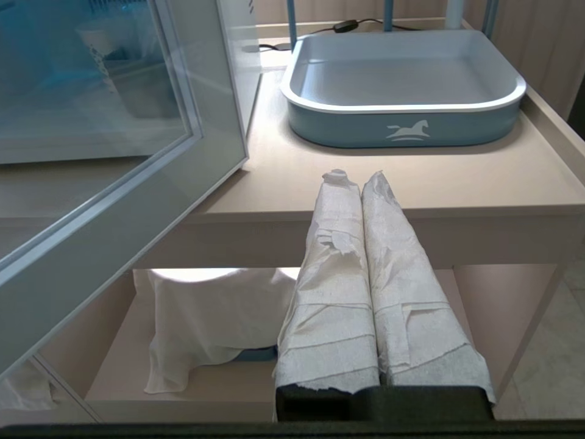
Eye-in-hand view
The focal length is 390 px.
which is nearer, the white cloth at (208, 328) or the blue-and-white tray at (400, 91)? the blue-and-white tray
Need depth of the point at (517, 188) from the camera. 44.2 centimeters
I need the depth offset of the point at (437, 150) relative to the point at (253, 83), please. -12.5 centimeters
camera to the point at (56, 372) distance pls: 78.0 centimeters
